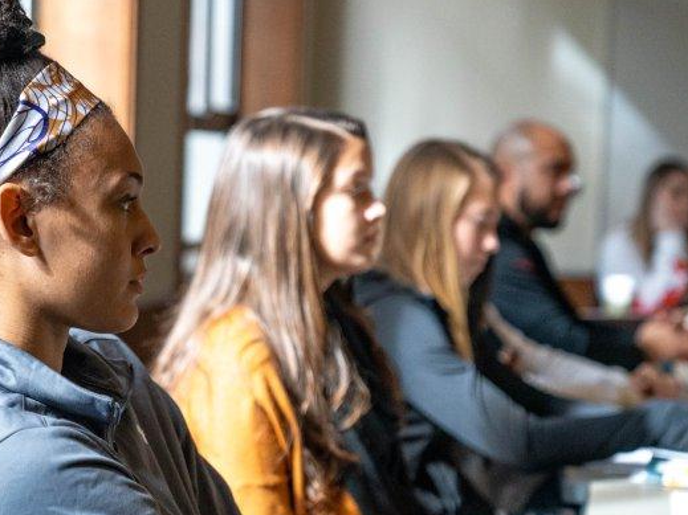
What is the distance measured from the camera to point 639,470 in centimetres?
229

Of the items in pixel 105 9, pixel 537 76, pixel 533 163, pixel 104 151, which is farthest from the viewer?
pixel 537 76

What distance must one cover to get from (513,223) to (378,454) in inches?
72.8

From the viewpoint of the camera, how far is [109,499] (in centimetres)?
103

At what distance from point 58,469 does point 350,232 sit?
108 centimetres

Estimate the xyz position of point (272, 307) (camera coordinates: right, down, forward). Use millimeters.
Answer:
(-102, 72, 1966)

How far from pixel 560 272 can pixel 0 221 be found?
5479mm

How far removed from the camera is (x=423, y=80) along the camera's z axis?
6.43 metres

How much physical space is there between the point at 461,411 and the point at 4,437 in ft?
4.71

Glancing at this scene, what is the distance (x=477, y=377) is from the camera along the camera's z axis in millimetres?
2394

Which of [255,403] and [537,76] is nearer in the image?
[255,403]

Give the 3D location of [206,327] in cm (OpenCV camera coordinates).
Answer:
(-19, 10, 194)

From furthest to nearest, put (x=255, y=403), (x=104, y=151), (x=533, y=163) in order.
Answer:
(x=533, y=163)
(x=255, y=403)
(x=104, y=151)

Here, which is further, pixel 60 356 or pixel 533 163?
pixel 533 163

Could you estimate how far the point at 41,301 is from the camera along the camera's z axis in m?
1.14

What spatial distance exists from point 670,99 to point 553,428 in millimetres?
4354

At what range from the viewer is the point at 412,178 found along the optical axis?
9.00ft

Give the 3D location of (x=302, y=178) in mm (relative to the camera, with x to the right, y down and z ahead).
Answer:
(-60, -117, 2032)

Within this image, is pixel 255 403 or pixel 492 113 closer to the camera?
pixel 255 403

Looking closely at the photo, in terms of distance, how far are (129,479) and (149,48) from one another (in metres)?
2.62

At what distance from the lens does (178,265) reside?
3.94 m

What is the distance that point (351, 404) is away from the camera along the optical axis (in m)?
2.04

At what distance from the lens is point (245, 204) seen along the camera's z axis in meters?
2.03
